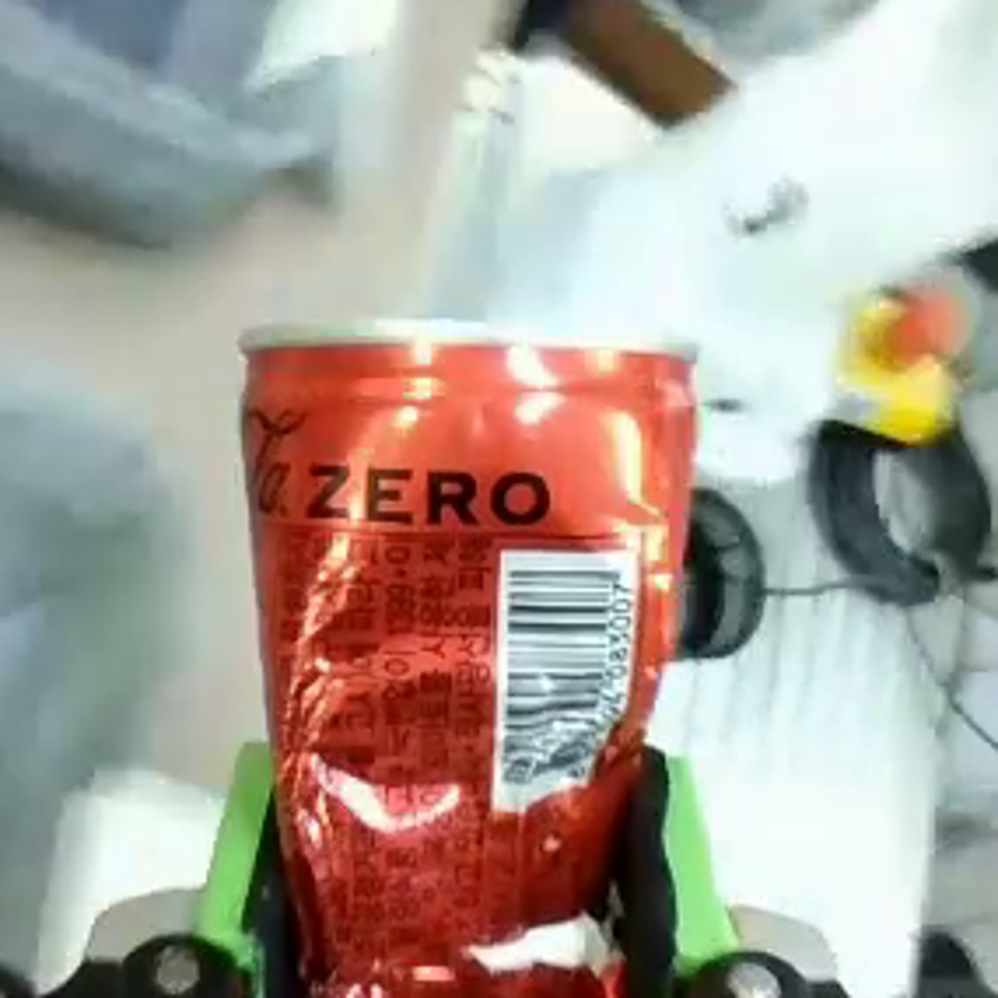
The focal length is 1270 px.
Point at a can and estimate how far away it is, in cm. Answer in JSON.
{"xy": [470, 488], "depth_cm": 12.1}
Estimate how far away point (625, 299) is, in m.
0.598
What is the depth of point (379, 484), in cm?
12.2
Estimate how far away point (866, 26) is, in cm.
47.9
